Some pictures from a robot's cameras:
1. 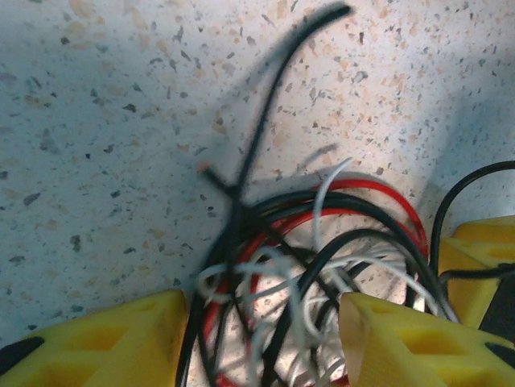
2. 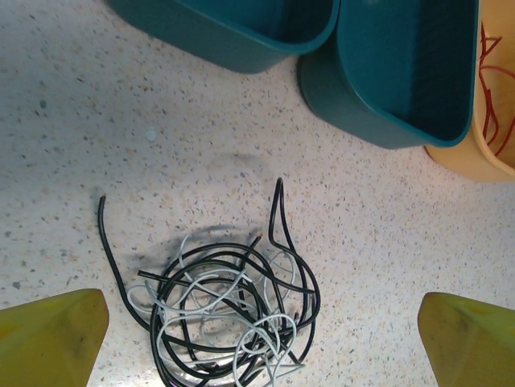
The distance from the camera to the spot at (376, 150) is 31.6 centimetres.
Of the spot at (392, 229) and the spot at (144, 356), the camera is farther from the spot at (392, 229).
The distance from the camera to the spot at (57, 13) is 19.3 centimetres.
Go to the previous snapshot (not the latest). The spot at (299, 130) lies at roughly 9.9 centimetres from the camera.
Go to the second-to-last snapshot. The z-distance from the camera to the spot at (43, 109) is 6.7 centimetres.
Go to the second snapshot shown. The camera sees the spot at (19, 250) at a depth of 17.4 centimetres.
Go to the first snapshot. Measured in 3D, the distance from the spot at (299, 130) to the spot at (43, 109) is 6.7 centimetres.
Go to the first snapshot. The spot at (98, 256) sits 7.9 centimetres from the camera.
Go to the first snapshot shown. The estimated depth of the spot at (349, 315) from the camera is 8.5 centimetres.
